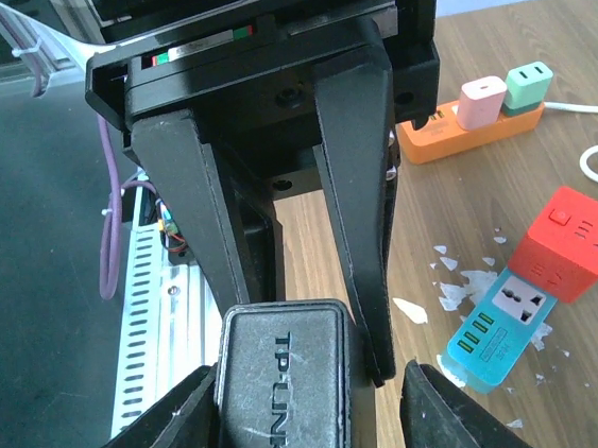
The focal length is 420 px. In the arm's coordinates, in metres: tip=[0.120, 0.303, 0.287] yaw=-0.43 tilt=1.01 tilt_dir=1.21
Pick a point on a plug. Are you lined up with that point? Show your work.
Plug: pixel (575, 238)
Where the gripper would land if it went straight down: (316, 387)
Error right in the image ≈ 0.176 m
Error up in the image ≈ 0.144 m
Image right, in the arm's axes = (cos(yaw), sin(yaw)) = (cos(-0.43), sin(-0.43)) = (0.909, -0.417)
Image up, in the arm's axes = (-sin(yaw), cos(yaw)) = (0.417, 0.909)
Move = error right × image right + error up × image up = 0.176 × (0.909, -0.417) + 0.144 × (0.417, 0.909) = (0.220, 0.058) m
Target = tip + move = (0.120, 0.303) + (0.220, 0.058) = (0.340, 0.361) m
Length of the move = √(0.220² + 0.058²) = 0.228 m
Lined up (within 0.02 m)? 0.228 ≥ 0.02, so no
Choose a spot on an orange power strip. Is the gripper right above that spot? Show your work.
Orange power strip: pixel (441, 139)
Where the gripper would land if it went straight down: (316, 387)
Error right in the image ≈ 0.113 m
Error up in the image ≈ 0.312 m
Image right, in the arm's axes = (cos(yaw), sin(yaw)) = (cos(-0.43), sin(-0.43)) = (0.909, -0.417)
Image up, in the arm's axes = (-sin(yaw), cos(yaw)) = (0.417, 0.909)
Move = error right × image right + error up × image up = 0.113 × (0.909, -0.417) + 0.312 × (0.417, 0.909) = (0.233, 0.236) m
Target = tip + move = (0.120, 0.303) + (0.233, 0.236) = (0.353, 0.539) m
Length of the move = √(0.233² + 0.236²) = 0.332 m
Lined up (within 0.02 m)? 0.332 ≥ 0.02, so no
